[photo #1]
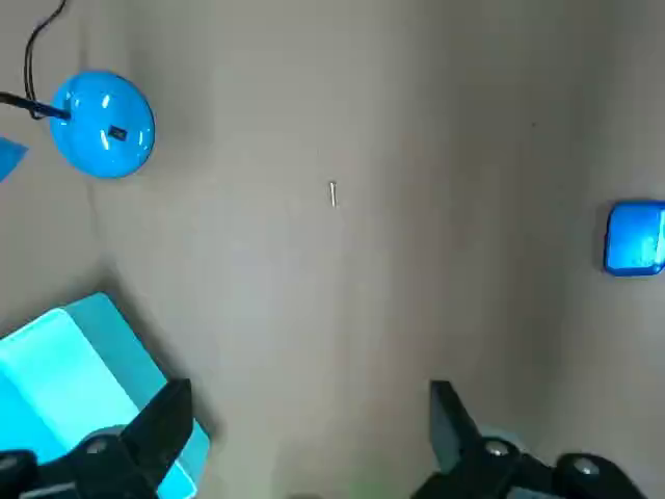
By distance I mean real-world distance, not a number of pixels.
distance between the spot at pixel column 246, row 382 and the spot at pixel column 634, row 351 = 611 millimetres
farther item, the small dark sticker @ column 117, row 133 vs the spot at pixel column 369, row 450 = the spot at pixel column 369, row 450
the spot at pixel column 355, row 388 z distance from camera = 642 millimetres
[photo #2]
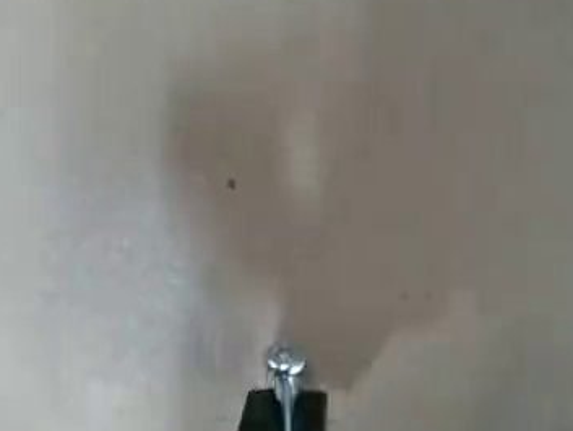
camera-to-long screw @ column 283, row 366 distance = 172 millimetres
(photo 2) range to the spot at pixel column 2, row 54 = 156 millimetres
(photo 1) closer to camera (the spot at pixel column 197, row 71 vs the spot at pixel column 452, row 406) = the spot at pixel column 452, row 406
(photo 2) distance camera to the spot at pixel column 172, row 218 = 166 millimetres
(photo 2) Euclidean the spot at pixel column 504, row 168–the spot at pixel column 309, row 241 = 52 millimetres
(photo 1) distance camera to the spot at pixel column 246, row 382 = 642 millimetres
